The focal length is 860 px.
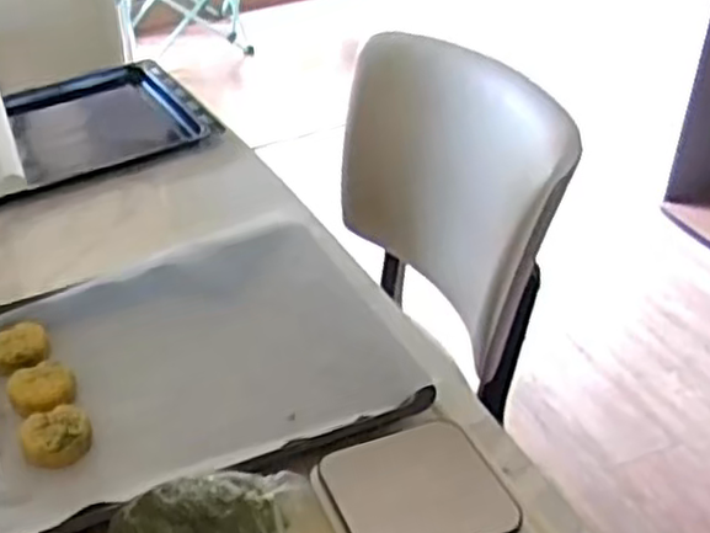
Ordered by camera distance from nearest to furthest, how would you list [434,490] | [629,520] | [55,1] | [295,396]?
[434,490], [295,396], [629,520], [55,1]

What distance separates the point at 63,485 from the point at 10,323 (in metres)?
0.21

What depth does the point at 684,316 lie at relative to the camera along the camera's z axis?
2.00 m

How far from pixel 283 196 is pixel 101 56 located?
895 mm

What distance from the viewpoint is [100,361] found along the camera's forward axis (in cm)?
79.8

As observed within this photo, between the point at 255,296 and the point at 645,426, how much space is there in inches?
46.27

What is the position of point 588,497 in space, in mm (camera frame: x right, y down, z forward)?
(420, 421, 1591)

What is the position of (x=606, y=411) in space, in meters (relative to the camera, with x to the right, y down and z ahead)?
(0.497, 0.294, 1.779)

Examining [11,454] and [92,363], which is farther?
[92,363]

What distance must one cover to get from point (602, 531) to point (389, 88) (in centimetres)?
87.8

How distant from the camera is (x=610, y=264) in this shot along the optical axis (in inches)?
83.07

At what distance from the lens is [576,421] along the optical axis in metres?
1.74

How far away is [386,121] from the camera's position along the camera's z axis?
3.983 ft

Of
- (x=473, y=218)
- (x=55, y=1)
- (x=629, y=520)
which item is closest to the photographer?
(x=473, y=218)

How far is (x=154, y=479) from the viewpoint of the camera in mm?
695

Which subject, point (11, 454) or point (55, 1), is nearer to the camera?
point (11, 454)

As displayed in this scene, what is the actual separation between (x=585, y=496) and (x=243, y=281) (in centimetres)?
100.9

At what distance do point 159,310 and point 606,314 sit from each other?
4.546ft

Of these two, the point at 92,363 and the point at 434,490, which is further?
the point at 92,363

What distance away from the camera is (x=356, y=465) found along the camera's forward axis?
25.61 inches

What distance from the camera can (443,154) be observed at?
1.17 m

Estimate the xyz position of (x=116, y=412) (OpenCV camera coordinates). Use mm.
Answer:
(-220, 134, 768)

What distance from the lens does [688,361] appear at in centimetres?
190.9
